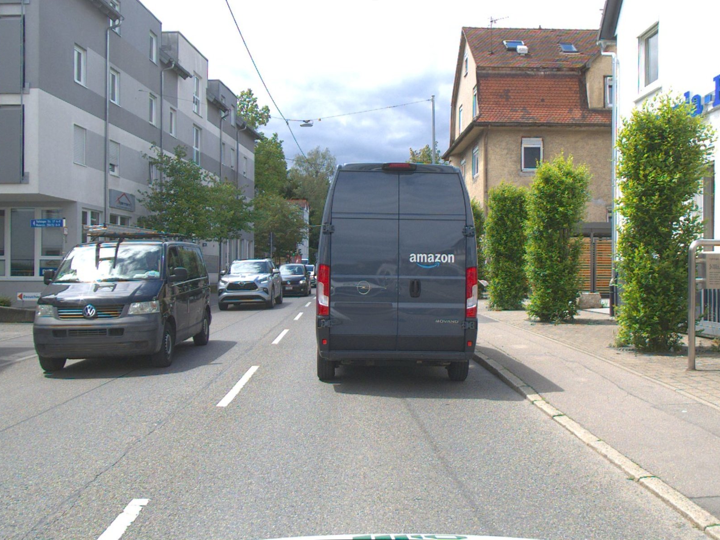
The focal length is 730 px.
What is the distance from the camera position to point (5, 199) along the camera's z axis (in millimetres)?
25555

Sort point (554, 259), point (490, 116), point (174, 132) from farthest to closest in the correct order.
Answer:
point (174, 132) → point (490, 116) → point (554, 259)

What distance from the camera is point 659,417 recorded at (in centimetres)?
711

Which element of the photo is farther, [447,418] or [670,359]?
[670,359]

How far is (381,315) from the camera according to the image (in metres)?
8.70

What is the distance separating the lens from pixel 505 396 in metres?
8.64

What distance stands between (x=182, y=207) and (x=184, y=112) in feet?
30.4

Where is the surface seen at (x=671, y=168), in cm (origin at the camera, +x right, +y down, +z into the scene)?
(486, -152, 1126)

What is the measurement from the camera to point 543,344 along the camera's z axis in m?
13.0

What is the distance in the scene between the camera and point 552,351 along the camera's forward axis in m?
12.0

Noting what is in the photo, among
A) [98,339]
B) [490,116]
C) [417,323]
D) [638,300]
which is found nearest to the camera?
[417,323]

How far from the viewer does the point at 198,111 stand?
43.0 m

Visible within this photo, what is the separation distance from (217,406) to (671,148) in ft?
26.0

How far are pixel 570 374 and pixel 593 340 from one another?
13.0 feet

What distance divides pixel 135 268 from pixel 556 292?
9714 mm

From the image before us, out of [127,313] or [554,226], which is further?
[554,226]

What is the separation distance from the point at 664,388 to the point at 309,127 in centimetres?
2459

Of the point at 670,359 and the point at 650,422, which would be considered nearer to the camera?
the point at 650,422

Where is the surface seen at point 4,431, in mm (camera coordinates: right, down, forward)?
(-3348, 1451, 6905)

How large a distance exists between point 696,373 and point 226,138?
42.1 meters

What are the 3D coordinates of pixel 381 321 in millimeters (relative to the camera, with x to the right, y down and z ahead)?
(263, 582, 8688)

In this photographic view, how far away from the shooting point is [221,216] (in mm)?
32713

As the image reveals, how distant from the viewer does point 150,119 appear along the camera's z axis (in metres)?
34.3
